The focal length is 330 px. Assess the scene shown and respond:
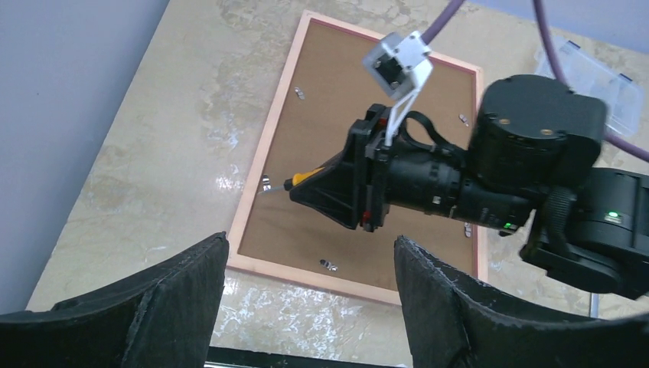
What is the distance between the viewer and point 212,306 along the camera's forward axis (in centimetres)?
12.3

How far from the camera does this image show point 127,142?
0.417m

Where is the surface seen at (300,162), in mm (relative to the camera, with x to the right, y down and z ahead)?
(-40, -33, 449)

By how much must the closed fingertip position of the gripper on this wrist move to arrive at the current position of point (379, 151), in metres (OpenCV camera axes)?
(0.045, -0.050, 0.094)

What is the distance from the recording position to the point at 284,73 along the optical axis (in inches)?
19.57

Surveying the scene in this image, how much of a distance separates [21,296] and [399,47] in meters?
0.433

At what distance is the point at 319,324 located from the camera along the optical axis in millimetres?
383

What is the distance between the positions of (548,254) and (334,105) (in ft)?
1.177

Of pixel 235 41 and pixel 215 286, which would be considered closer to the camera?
pixel 215 286

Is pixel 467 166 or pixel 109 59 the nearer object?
pixel 467 166

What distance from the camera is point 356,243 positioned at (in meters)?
0.420

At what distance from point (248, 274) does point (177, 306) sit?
0.305 metres

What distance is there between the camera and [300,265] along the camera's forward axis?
39.5 centimetres

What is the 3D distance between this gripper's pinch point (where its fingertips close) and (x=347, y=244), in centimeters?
27.5

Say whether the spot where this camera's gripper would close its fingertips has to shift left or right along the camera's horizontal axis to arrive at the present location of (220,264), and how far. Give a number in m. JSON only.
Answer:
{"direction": "left", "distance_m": 0.037}

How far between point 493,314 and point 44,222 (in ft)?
1.482

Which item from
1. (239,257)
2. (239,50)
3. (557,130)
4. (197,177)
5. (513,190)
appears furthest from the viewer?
(239,50)

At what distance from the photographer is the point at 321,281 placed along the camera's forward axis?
1.282 feet

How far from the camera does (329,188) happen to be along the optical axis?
0.307 metres

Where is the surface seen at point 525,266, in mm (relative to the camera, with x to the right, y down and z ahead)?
(282, 114, 470)

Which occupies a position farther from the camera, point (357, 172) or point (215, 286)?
point (357, 172)

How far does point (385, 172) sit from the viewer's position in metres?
0.252

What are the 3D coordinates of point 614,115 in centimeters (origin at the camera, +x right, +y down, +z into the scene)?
(51.7, -12.9, 58.8)

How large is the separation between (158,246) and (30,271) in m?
0.123

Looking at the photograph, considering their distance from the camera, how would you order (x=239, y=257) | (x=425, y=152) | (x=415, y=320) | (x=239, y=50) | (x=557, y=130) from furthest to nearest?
1. (x=239, y=50)
2. (x=239, y=257)
3. (x=425, y=152)
4. (x=557, y=130)
5. (x=415, y=320)

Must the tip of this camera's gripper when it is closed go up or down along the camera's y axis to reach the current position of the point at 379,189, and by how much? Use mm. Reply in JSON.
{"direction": "up", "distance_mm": 22}

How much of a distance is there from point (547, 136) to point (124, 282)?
0.203 meters
